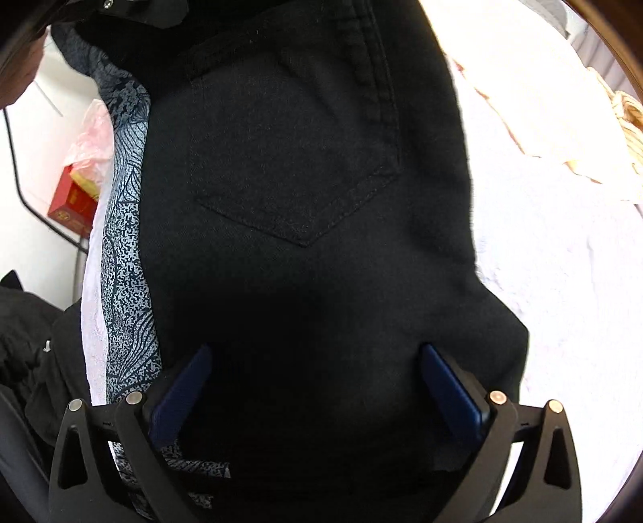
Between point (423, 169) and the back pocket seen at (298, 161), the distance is 6.4 cm.
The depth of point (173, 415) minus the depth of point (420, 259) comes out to -4.4 cm.
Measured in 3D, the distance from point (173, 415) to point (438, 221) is 13.9 cm.
